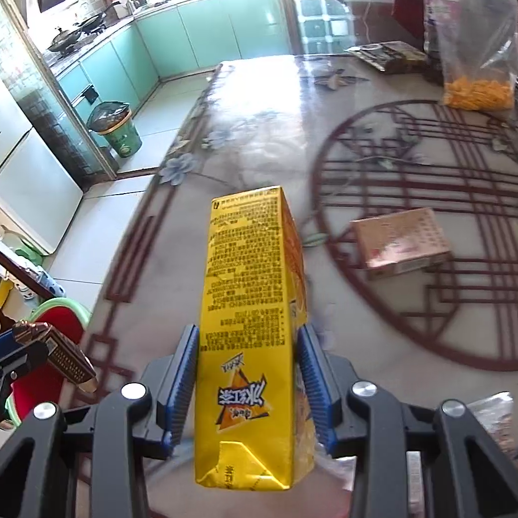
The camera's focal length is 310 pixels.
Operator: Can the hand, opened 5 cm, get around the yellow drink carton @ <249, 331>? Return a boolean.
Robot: true
